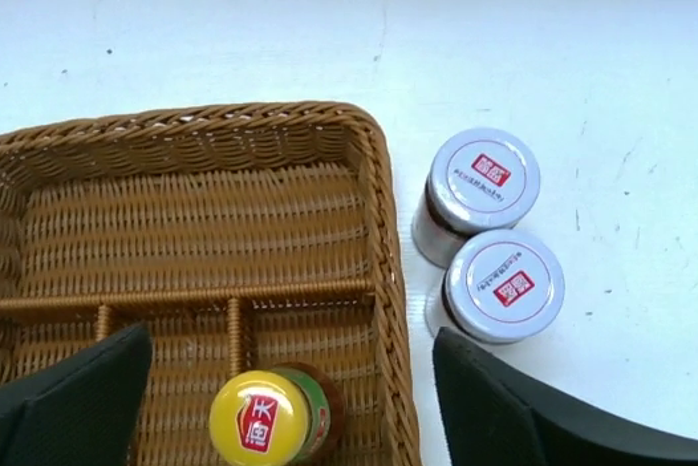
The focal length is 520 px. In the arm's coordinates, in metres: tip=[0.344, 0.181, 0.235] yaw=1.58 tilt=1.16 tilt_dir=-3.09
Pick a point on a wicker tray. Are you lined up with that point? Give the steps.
Wicker tray: at (230, 227)
Where the gripper would land if lowered vertically: (325, 380)
Gap right in the picture ≈ -0.076 m
Gap up in the picture ≈ 0.118 m
Picture right, in the arm's axes = (cos(yaw), sin(yaw)) = (cos(1.58), sin(1.58)) = (-0.009, 1.000)
Picture up, in the arm's axes = (-sin(yaw), cos(yaw)) = (-1.000, -0.009)
Move = gap right · picture right + gap up · picture up = -0.076 · (-0.009, 1.000) + 0.118 · (-1.000, -0.009) = (-0.117, -0.077) m
Goal = tip + move = (0.344, 0.181) + (-0.117, -0.077) = (0.227, 0.104) m
Length of the move = √((-0.117)² + (-0.077)²) = 0.140 m
Lined up (within 0.02 m)? 0.140 ≥ 0.02, so no
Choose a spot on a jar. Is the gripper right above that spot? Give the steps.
Jar: at (481, 187)
Where the gripper would land if lowered vertically: (325, 380)
Gap right in the picture ≈ 0.089 m
Gap up in the picture ≈ 0.105 m
Picture right, in the arm's axes = (cos(yaw), sin(yaw)) = (cos(1.58), sin(1.58)) = (-0.009, 1.000)
Picture up, in the arm's axes = (-sin(yaw), cos(yaw)) = (-1.000, -0.009)
Move = gap right · picture right + gap up · picture up = 0.089 · (-0.009, 1.000) + 0.105 · (-1.000, -0.009) = (-0.106, 0.088) m
Goal = tip + move = (0.344, 0.181) + (-0.106, 0.088) = (0.238, 0.269) m
Length of the move = √((-0.106)² + 0.088²) = 0.138 m
Lined up (within 0.02 m)? 0.138 ≥ 0.02, so no
